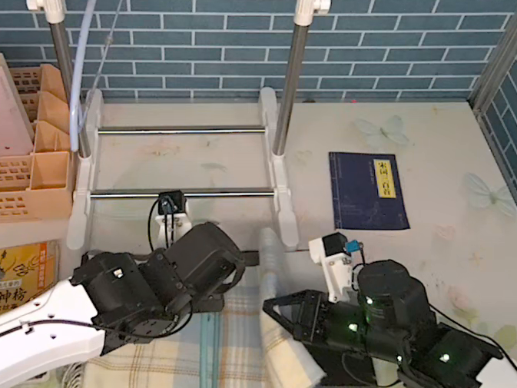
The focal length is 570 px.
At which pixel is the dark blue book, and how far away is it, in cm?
(368, 190), 108.6 cm
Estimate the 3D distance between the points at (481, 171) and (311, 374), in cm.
63.2
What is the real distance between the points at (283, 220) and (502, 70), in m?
0.597
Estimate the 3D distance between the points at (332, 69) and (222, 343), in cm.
62.5
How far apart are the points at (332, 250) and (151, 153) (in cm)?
49.6
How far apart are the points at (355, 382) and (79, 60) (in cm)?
53.6
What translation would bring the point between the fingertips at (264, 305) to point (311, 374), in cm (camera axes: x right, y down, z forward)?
5.7, 8.1, -4.0
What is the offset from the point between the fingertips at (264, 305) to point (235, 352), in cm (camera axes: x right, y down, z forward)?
-3.5, 9.1, 7.2
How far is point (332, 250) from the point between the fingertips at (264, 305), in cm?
12.6
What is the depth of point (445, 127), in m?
1.219
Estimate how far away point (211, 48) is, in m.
1.159
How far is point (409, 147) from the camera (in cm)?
116.9
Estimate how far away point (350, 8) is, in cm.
108.3
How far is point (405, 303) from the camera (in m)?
0.597
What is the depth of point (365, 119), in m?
1.216
